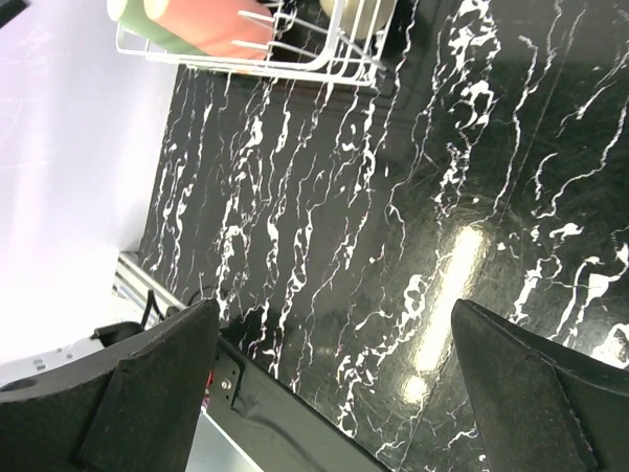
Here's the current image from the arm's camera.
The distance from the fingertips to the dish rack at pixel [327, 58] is 27.0 cm.
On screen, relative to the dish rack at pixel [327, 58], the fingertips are lower.
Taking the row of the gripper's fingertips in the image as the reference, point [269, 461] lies below it.
